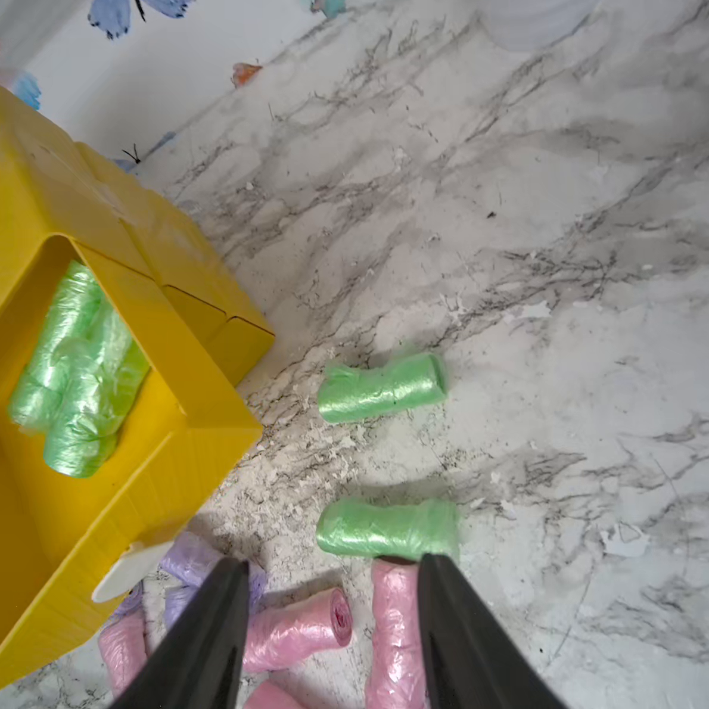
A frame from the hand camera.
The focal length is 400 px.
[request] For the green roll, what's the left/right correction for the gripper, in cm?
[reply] 5 centimetres to the right
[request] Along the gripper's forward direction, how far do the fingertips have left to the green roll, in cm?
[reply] around 15 centimetres
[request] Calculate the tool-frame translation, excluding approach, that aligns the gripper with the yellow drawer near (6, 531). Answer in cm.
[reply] 21 centimetres to the left, then 13 centimetres down
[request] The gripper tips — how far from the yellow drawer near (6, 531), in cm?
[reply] around 27 centimetres
